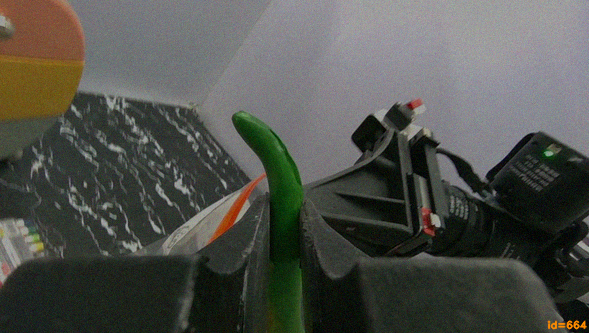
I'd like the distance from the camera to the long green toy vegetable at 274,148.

0.121 metres

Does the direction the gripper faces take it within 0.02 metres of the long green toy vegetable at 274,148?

no

